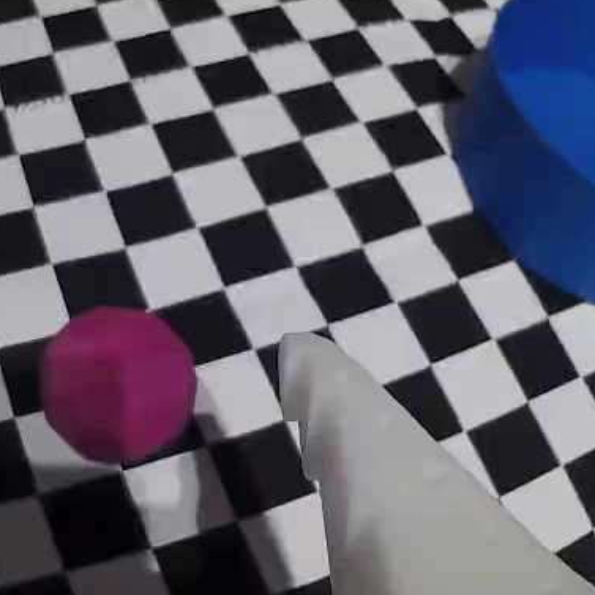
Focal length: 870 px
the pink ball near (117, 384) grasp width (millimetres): 33
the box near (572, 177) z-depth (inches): 7.9
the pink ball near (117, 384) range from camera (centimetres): 17.5
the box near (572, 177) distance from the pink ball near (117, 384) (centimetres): 12.1
